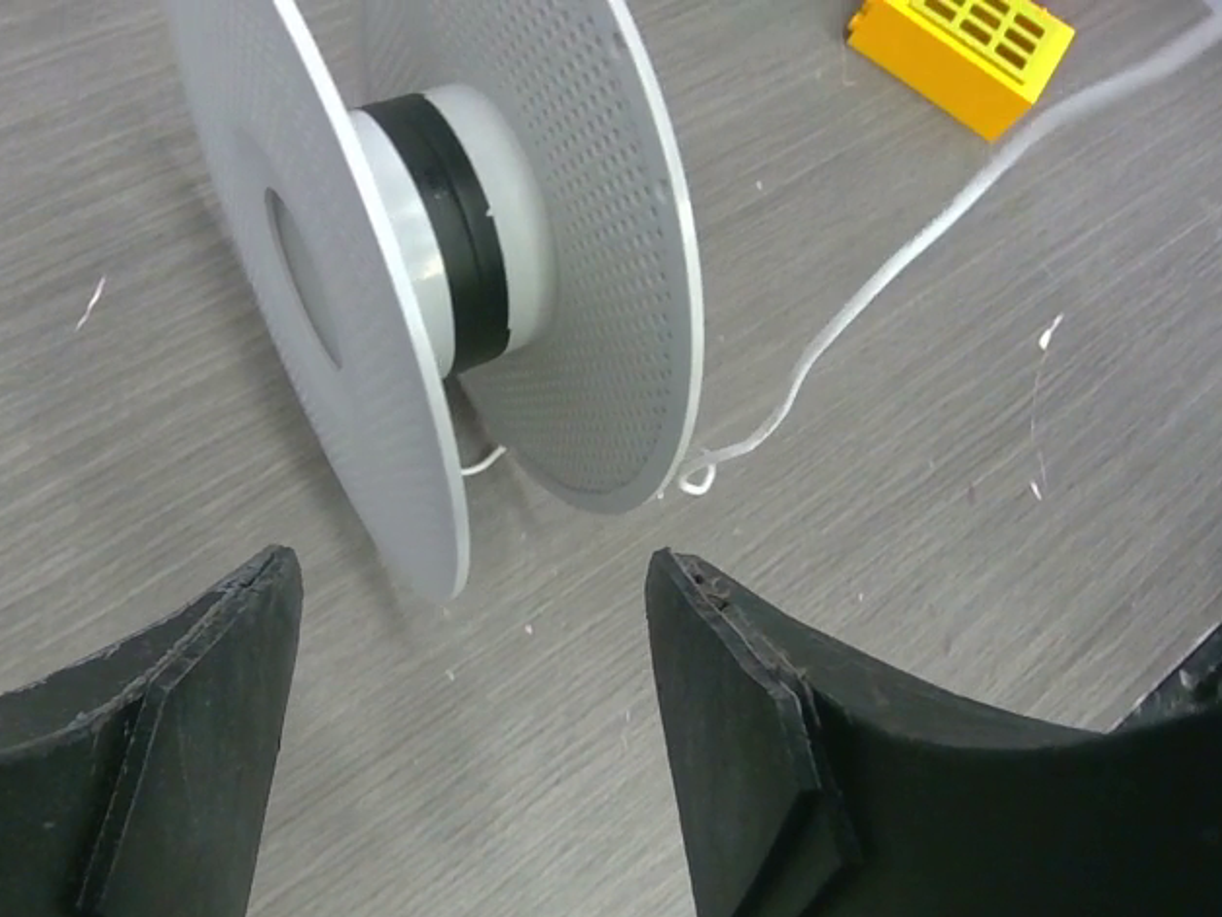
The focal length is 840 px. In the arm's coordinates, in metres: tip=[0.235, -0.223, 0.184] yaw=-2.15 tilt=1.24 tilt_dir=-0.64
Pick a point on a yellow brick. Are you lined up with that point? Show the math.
Yellow brick: at (973, 49)
Spot straight below the gripper: (405, 686)
Error right in the picture ≈ 0.274 m
Error up in the picture ≈ 0.315 m
Picture right, in the arm's axes = (cos(yaw), sin(yaw)) = (cos(-2.15), sin(-2.15)) = (-0.547, -0.837)
Picture up, in the arm's axes = (-sin(yaw), cos(yaw)) = (0.837, -0.547)
Move = error right × picture right + error up × picture up = 0.274 × (-0.547, -0.837) + 0.315 × (0.837, -0.547) = (0.114, -0.402) m
New position = tip + move = (0.235, -0.223) + (0.114, -0.402) = (0.349, -0.625) m
Distance to move = √(0.114² + (-0.402)²) = 0.418 m
Lined up (within 0.02 m)? 0.418 ≥ 0.02, so no
